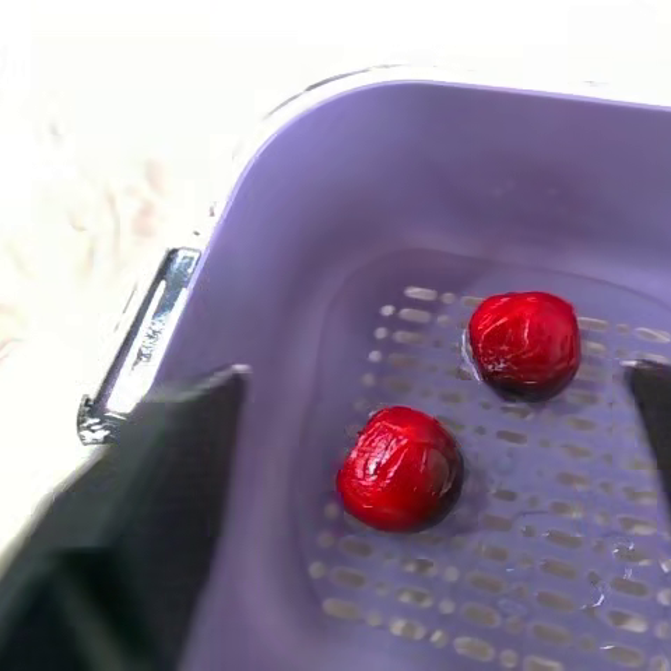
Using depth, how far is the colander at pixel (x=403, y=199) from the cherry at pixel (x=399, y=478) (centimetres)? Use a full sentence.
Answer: From the colander at pixel (x=403, y=199) to the cherry at pixel (x=399, y=478) it is 7.6 centimetres.
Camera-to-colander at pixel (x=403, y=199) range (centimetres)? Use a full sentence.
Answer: The camera sees the colander at pixel (x=403, y=199) at a depth of 15.4 centimetres.
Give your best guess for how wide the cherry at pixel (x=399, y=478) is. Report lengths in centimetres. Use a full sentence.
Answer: The cherry at pixel (x=399, y=478) is approximately 3.0 centimetres in width.
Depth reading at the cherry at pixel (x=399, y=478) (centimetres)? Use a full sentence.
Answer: The depth of the cherry at pixel (x=399, y=478) is 13.6 centimetres.
